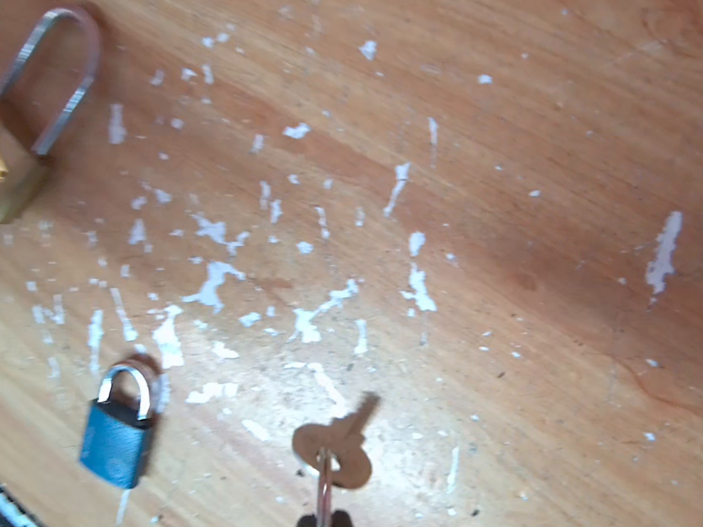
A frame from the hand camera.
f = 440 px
Drawing a vertical line through the lock located at (118, 424), how many of the key located at (340, 437) and the lock located at (118, 424) lie strictly to its right in the picture: none or one?
A. one B. none
A
Someone directly in front of the camera, looking back at it, wants to face the brass padlock located at (0, 165). Should they turn right or left?
A. left B. right
B
Which side edge of the image does the brass padlock located at (0, 165) manage to be nearer to than the key located at (340, 437), right or left?
A. left B. right
A
Zoomed in at the top of this image and scrolling down, which of the key located at (340, 437) or the brass padlock located at (0, 165) comes into view first?
A. the key B. the brass padlock
B
